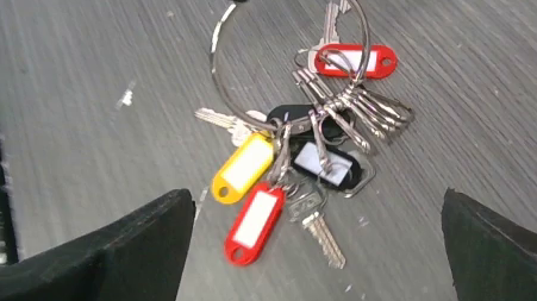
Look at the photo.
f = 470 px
How far must the jaws travel forward to reach the level of the keys at (305, 152) (inches)? Roughly 3.2 inches
State the lateral offset of the keys at (305, 152) with respect to the gripper tips. [inches] Left: 0.3 inches
